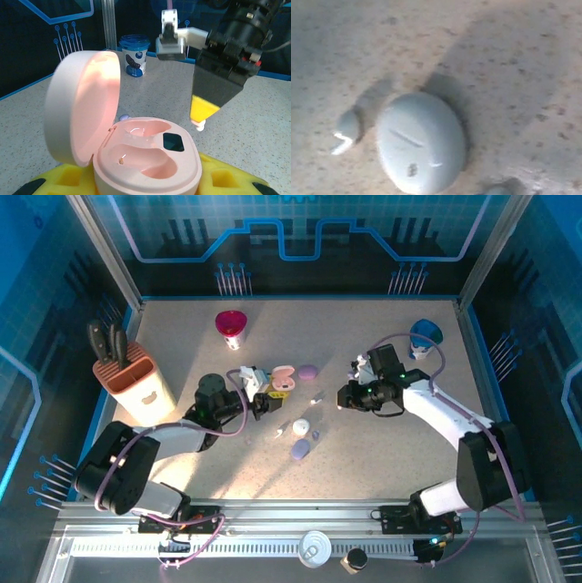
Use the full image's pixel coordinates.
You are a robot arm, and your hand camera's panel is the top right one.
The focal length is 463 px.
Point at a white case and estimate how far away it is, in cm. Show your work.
Pixel: (422, 143)
Edge pixels: (411, 92), (431, 194)
Span in the image = √((431 − 411)² + (194 − 92)²) = 104 px
Real span ≈ 4.8 cm
Distance from the camera = focal length × real span ÷ span in the image = 463 × 4.8 ÷ 104 = 21.4 cm
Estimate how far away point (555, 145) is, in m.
0.192
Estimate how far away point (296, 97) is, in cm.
30.1
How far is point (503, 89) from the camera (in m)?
0.204
